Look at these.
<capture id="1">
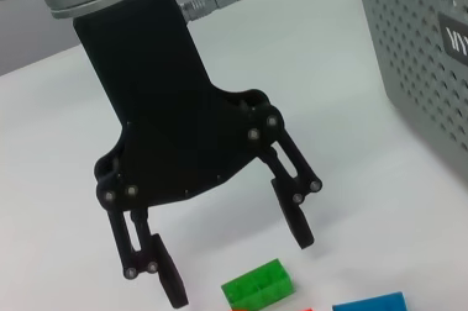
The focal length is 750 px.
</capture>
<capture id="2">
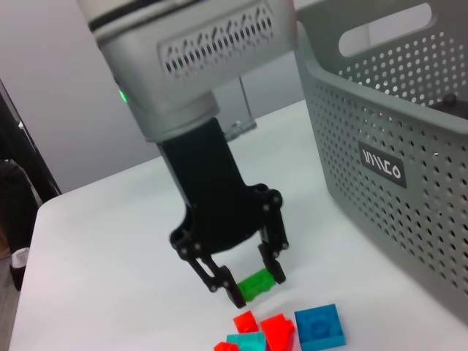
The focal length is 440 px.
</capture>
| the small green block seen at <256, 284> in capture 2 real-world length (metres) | 0.03 |
